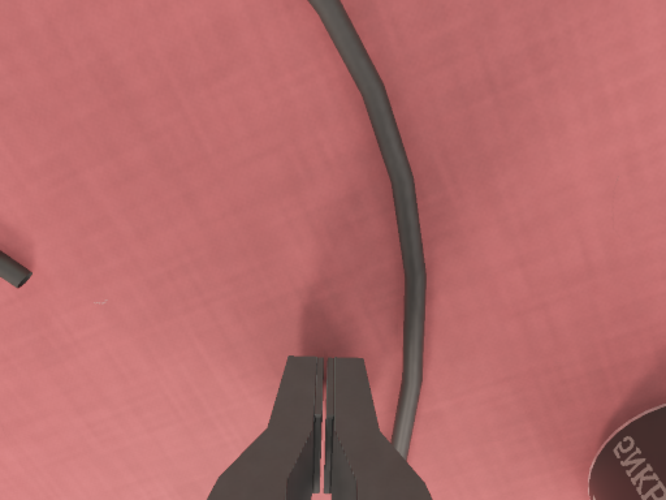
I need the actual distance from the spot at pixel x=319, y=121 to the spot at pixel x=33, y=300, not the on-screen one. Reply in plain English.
The Euclidean distance from the spot at pixel x=319, y=121 to the spot at pixel x=33, y=300 measures 9.3 centimeters.
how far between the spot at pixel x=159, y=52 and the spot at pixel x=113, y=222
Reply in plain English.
Measured point to point, the spot at pixel x=159, y=52 and the spot at pixel x=113, y=222 are 4.4 centimeters apart.
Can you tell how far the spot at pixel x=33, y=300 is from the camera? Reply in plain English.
The spot at pixel x=33, y=300 is at a depth of 14.3 centimeters.
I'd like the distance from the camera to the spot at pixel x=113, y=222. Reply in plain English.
Seen from the camera, the spot at pixel x=113, y=222 lies at a depth of 13.3 centimeters.
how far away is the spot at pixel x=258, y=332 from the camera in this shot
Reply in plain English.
The z-distance from the camera to the spot at pixel x=258, y=332 is 14.2 centimeters.
